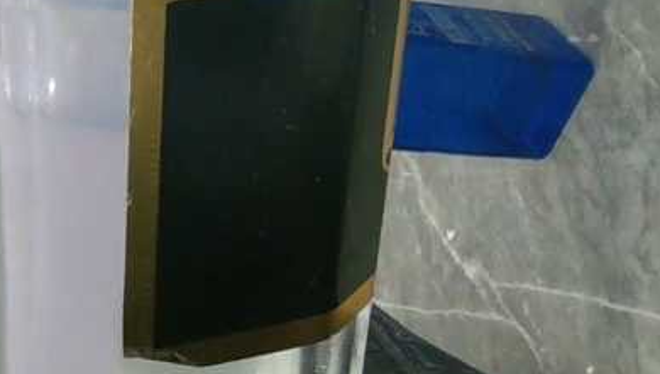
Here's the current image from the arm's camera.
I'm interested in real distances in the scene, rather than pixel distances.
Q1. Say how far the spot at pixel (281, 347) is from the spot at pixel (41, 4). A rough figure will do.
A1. About 5 centimetres

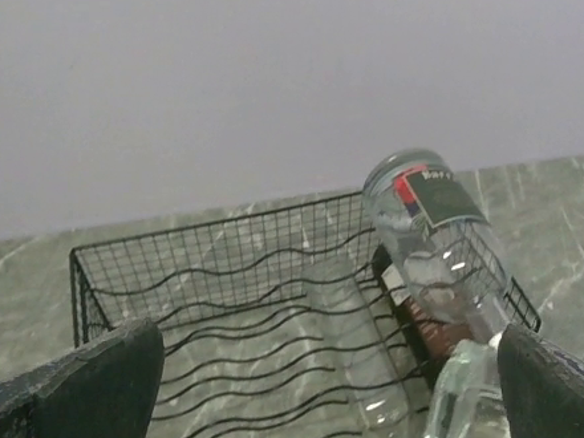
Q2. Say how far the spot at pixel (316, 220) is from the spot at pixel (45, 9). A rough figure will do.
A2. About 38 centimetres

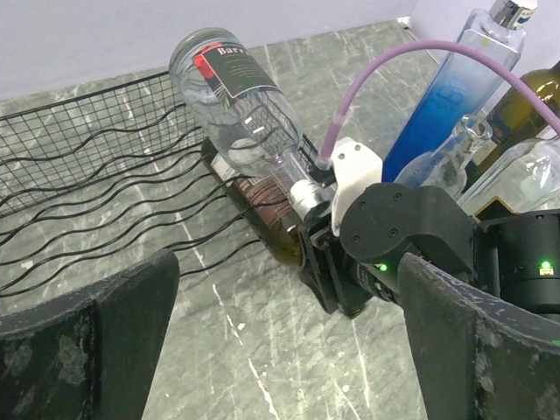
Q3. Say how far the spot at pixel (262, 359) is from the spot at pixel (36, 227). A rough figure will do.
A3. About 32 centimetres

